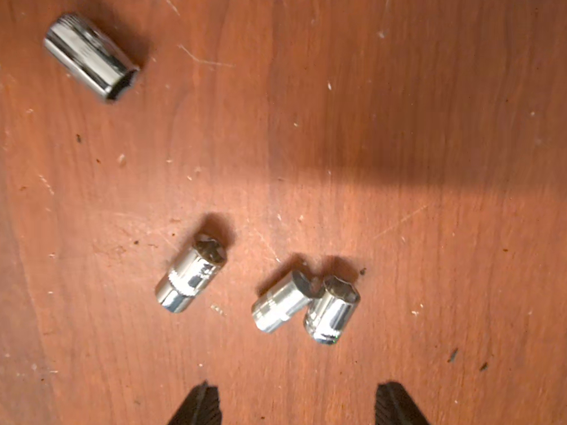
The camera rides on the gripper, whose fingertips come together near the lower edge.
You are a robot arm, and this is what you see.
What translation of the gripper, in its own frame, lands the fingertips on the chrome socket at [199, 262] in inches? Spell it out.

two inches left, zero inches up and two inches forward

